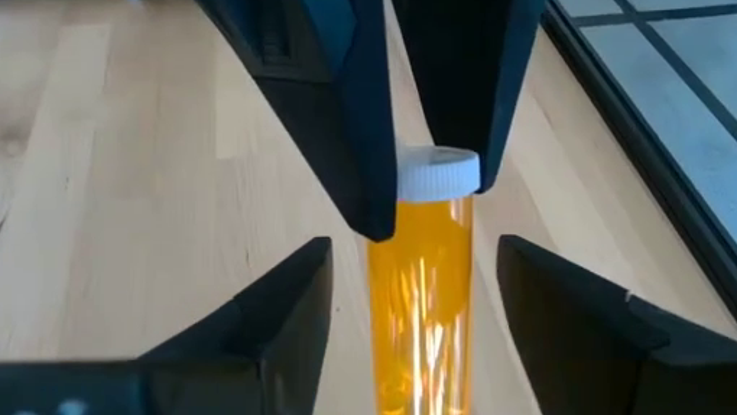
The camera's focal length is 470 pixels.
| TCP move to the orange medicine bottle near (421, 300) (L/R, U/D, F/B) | 0.1 inches to the left / 0.1 inches down / 0.6 inches back |
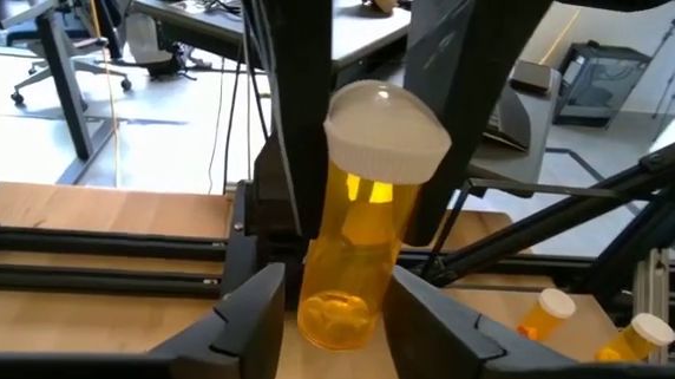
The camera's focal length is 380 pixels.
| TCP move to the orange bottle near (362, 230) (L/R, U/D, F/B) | 0.2 inches to the right / 0.8 inches up / 0.4 inches back |
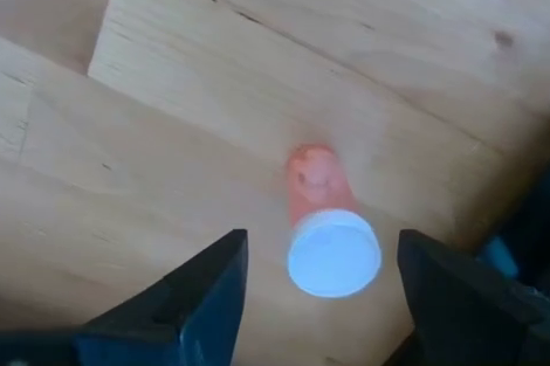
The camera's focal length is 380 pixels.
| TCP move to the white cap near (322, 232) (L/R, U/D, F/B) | 0.1 inches to the left / 0.4 inches up / 0.5 inches back |
